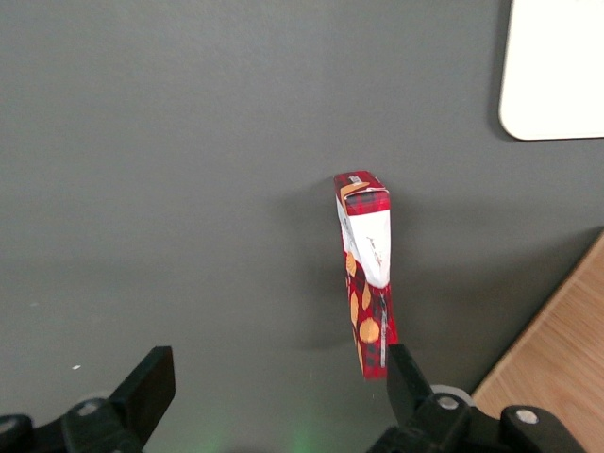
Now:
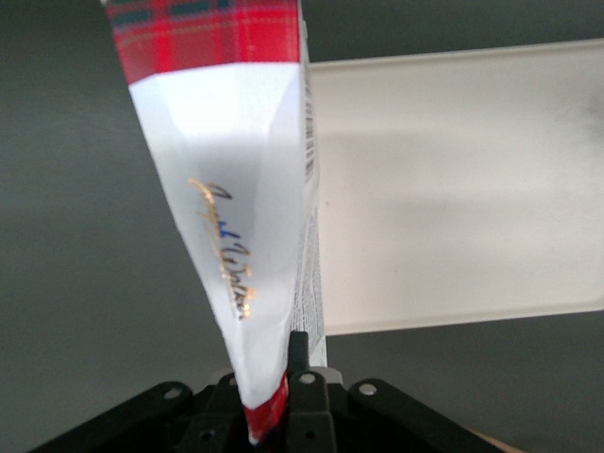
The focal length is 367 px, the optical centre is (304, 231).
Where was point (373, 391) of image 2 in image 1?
on the gripper
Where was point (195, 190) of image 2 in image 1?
moved
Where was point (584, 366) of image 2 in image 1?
out of view
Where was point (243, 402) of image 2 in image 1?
on the gripper
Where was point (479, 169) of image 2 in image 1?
out of view
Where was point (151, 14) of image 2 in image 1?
moved
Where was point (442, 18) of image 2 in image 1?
out of view
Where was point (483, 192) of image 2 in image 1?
out of view
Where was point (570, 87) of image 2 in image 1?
out of view
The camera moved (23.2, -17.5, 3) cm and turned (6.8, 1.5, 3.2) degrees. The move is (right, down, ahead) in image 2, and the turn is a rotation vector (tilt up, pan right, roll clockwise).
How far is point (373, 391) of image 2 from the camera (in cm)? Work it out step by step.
Match in image 1: it moves with the camera, so can't triangulate
Depth: about 10.7 cm
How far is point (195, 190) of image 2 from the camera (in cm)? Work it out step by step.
Match in image 1: it moved, so can't triangulate
Depth: about 8.7 cm
